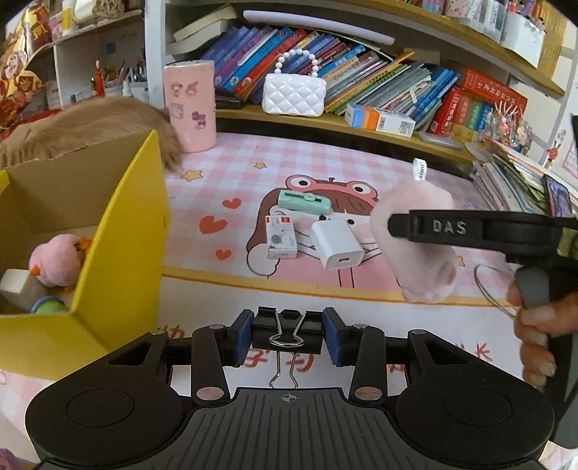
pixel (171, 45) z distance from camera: 0.411 meters
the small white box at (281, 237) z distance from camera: 0.287 meters
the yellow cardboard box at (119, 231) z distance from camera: 0.152 meters
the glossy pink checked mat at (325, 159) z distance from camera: 0.464 meters
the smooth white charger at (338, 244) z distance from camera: 0.275 meters
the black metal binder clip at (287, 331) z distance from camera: 0.128 meters
